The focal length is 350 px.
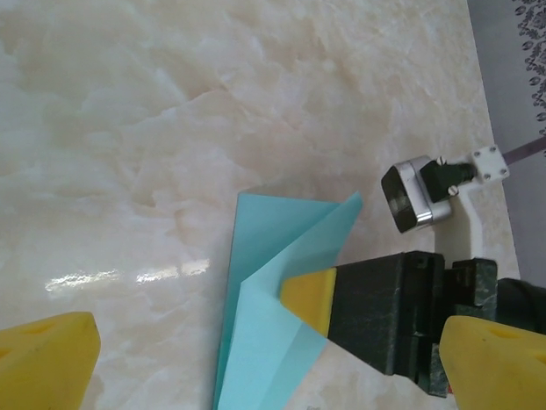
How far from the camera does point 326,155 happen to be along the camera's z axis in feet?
0.96

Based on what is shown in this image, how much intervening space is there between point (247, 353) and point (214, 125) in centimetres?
15.1

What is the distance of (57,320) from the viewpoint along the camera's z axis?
0.272 feet

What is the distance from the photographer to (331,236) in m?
0.27

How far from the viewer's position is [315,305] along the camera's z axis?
0.18m

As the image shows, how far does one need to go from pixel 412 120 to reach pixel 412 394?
0.916 feet

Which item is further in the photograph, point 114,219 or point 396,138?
point 396,138

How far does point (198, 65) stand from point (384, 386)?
0.30 metres

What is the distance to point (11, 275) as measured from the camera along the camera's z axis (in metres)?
0.15

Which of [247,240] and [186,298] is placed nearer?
[186,298]

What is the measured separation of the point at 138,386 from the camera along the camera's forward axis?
0.18 m

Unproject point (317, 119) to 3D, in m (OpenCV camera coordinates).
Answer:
(0.037, -0.072, 0.292)

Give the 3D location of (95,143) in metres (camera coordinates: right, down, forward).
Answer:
(-0.095, -0.033, 0.183)

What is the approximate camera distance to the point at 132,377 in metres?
0.18

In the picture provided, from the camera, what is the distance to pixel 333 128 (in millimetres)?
302

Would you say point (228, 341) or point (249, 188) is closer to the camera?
point (228, 341)

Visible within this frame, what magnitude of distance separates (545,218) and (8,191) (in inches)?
26.30

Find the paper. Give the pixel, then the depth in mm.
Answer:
[273, 238], 246 mm
